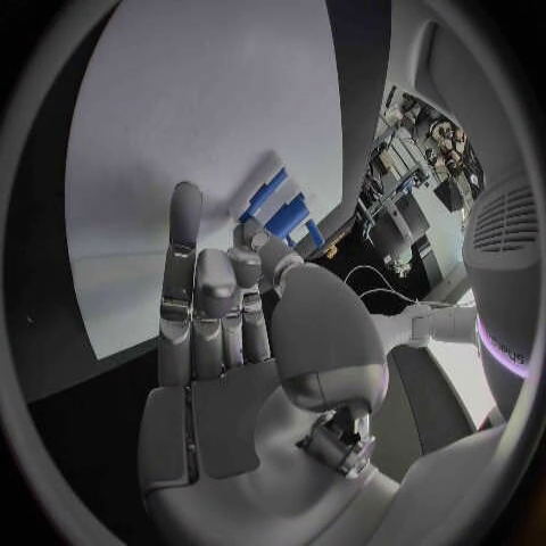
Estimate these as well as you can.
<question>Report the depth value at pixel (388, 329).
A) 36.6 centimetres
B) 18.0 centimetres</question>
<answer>A)</answer>
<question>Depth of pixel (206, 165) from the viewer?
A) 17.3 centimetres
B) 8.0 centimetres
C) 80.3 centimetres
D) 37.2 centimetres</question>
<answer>B)</answer>
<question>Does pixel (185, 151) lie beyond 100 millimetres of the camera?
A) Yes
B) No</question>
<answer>B)</answer>
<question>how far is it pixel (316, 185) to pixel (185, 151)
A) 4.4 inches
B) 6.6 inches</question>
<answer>B)</answer>
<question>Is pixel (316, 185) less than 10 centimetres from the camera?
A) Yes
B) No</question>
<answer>B)</answer>
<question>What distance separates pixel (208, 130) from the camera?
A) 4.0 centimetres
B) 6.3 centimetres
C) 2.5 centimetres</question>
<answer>B)</answer>
